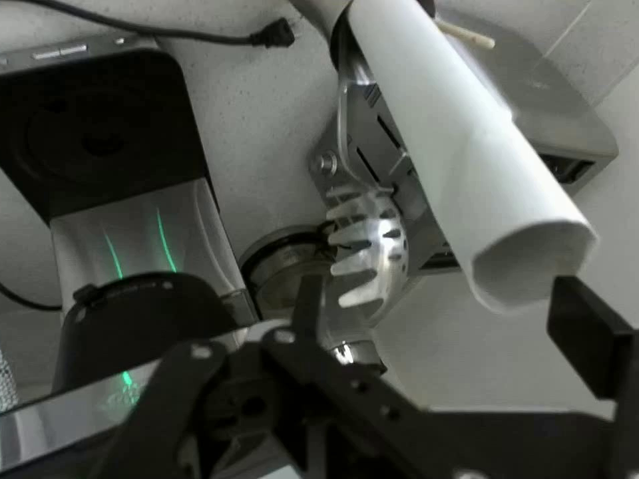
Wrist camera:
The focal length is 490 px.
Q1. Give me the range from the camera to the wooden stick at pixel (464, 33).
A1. 32.0 centimeters

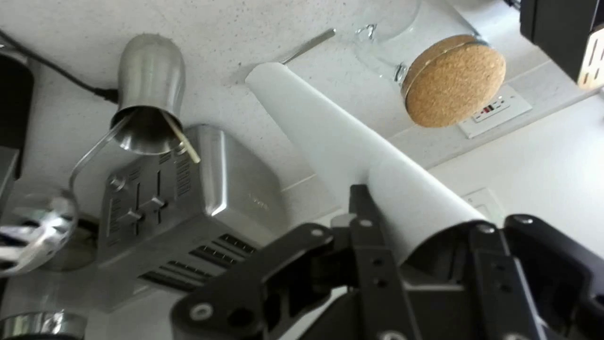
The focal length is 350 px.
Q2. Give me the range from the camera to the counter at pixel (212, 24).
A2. 48.7 centimeters

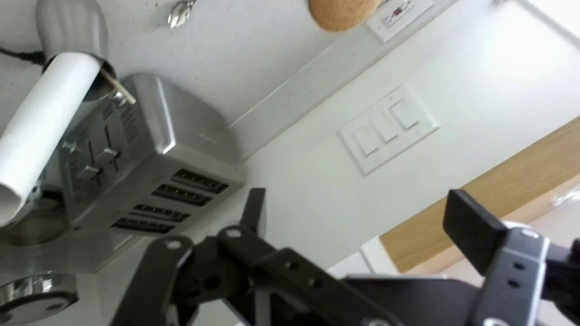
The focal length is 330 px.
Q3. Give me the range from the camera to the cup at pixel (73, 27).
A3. 44.4 centimeters

